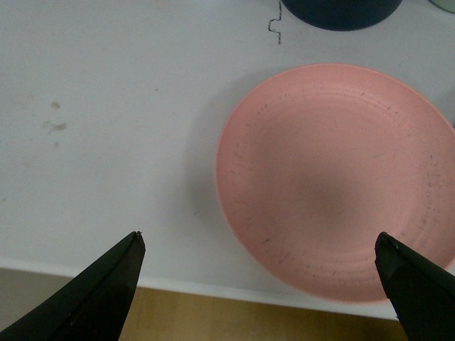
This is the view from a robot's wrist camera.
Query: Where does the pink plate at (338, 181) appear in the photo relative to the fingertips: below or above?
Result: Above.
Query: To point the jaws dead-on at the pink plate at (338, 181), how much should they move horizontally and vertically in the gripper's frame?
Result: Right by 3.8 in / down by 2.8 in.
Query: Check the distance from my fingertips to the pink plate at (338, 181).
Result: Approx. 7.7 in.
